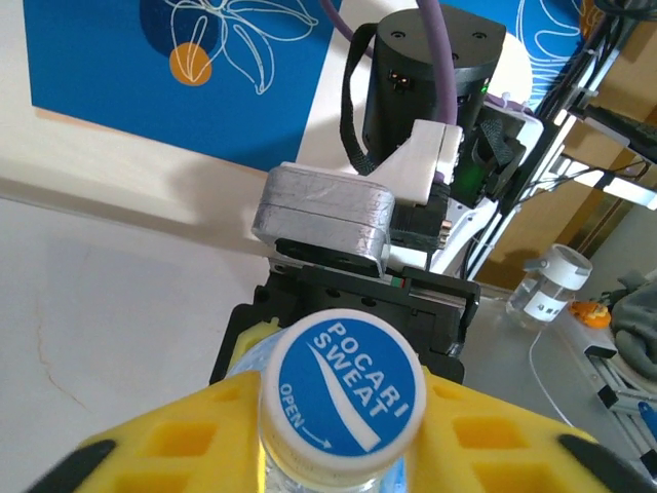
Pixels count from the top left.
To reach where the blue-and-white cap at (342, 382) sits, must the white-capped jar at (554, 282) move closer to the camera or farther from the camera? closer
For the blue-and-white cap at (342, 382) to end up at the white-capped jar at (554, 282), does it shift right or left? right
